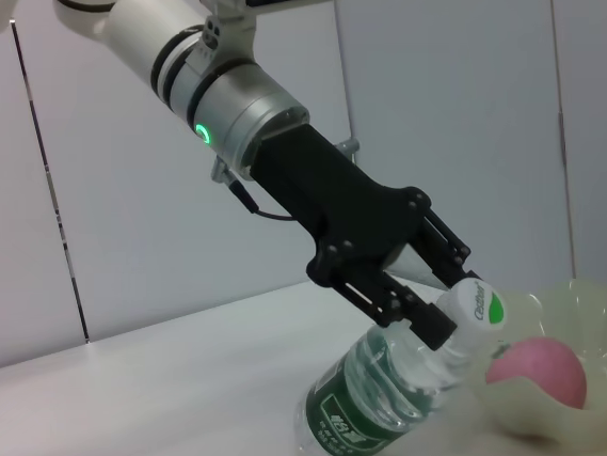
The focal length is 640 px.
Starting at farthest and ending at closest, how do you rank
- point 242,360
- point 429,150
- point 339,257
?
point 429,150 > point 242,360 > point 339,257

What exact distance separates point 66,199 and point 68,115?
3.88 inches

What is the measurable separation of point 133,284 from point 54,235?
0.11m

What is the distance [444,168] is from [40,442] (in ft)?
1.62

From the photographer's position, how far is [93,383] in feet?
2.20

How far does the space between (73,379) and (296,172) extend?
0.46m

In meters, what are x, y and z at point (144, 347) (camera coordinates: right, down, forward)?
(-0.183, 0.138, 0.756)

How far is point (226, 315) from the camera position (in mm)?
830

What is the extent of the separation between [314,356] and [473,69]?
333mm

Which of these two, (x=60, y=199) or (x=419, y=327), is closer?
(x=419, y=327)

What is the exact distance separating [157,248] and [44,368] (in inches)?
7.61

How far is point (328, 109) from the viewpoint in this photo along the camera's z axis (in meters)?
0.90

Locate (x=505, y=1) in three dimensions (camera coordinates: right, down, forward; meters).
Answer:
(0.187, -0.210, 0.598)

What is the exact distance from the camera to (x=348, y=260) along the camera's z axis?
33.3 centimetres

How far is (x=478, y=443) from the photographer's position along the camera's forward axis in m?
0.45

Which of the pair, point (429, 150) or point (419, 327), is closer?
point (419, 327)

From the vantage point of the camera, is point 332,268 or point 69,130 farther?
point 69,130

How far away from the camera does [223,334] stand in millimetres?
756

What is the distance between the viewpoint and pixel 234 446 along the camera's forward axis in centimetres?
49.6

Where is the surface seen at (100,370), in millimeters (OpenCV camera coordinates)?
(-217, 152, 706)

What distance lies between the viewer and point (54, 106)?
0.77m

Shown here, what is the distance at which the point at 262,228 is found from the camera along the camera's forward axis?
0.89 meters

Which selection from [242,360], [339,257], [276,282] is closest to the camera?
[339,257]
